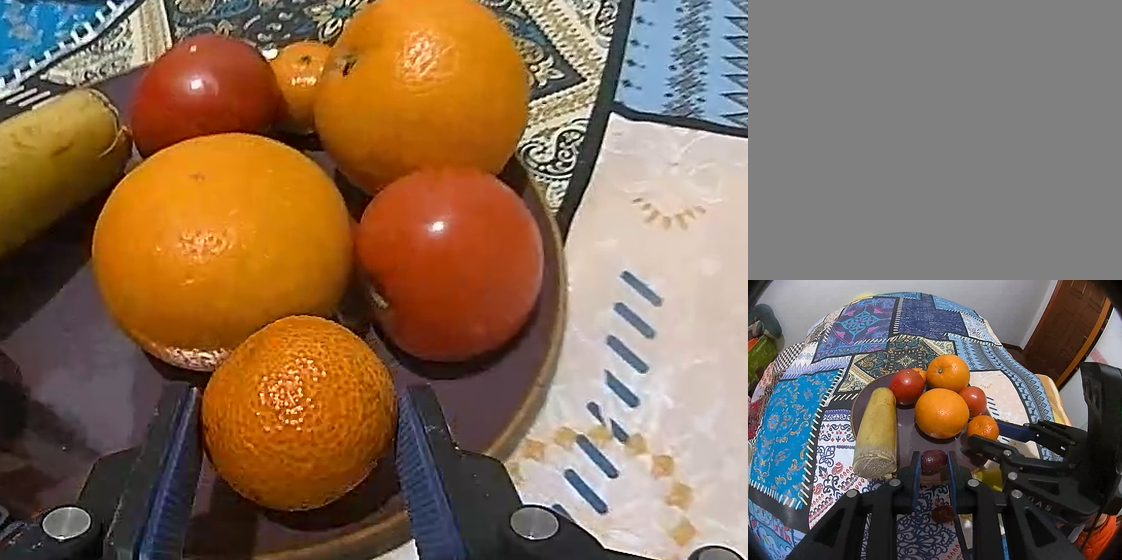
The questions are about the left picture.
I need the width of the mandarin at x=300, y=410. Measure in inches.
1.4 in
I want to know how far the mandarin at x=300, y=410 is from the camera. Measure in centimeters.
10.5 cm
